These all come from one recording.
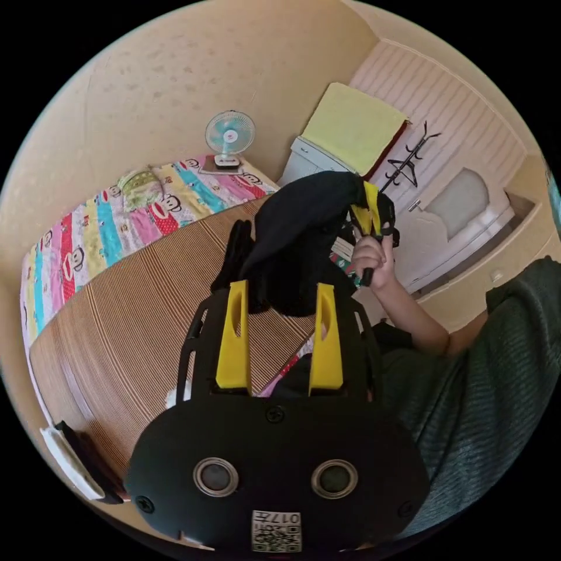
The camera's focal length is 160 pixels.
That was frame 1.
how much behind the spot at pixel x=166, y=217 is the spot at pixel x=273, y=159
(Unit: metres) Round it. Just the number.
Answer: 1.0
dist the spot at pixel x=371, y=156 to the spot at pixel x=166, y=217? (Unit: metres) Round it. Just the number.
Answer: 2.2
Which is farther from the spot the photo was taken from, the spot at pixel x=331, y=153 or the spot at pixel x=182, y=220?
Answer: spot at pixel x=331, y=153
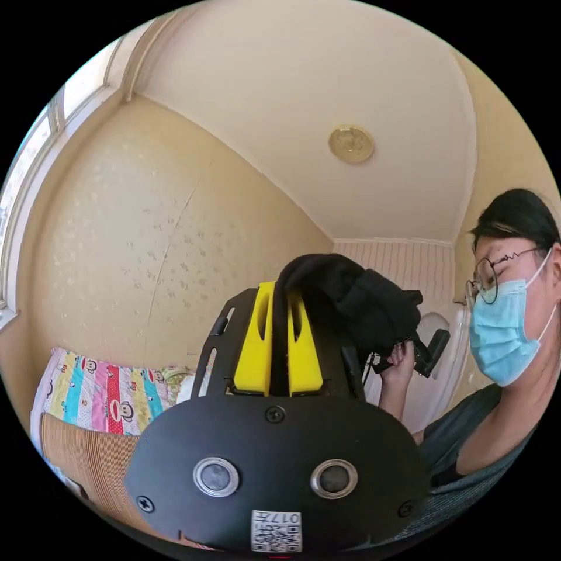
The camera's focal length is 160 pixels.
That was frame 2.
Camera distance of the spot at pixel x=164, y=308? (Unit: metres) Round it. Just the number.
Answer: 1.4
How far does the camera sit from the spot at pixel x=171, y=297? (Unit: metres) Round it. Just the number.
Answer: 1.4
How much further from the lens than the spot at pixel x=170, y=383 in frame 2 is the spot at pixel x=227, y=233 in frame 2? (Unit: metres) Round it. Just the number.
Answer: 0.6
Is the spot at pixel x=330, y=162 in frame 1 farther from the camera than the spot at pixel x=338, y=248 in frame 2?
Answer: No.
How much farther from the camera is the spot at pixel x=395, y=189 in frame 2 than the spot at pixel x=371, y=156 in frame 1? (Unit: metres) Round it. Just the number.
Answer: 0.2
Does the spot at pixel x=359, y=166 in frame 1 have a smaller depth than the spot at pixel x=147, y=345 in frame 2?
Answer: No.
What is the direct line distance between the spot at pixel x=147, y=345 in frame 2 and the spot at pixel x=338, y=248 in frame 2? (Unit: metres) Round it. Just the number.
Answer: 3.5
